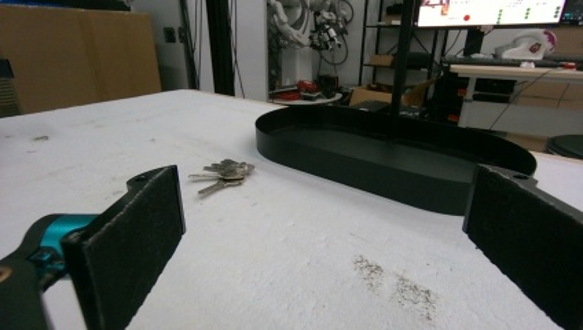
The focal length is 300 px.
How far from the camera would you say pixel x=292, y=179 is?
Around 0.29m.
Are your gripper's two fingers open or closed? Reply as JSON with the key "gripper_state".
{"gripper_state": "open"}
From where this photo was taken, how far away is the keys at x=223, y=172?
Around 0.30m.
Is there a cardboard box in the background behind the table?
Yes, there is a large brown cardboard box in the background.
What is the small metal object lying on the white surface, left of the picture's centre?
It is a bunch of keys.
